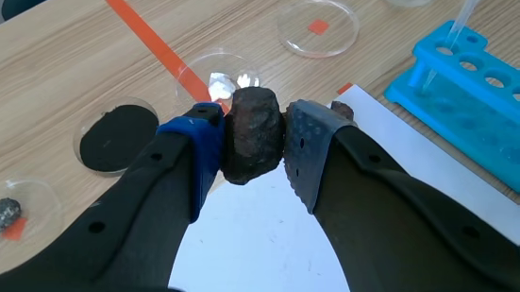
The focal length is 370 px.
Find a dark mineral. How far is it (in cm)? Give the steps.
Location: (254, 141)
Endpoints: (226, 133), (283, 139)
Apparent span = sqrt((283 - 226)^2 + (139 - 133)^2) = 57 px
Physical span ≈ 2.0 cm
Distance from the camera = focal length * physical span / apparent span = 370 * 2.0 / 57 = 13.0 cm
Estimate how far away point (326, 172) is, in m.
0.11
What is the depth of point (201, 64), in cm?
41.7
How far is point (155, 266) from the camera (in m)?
0.09
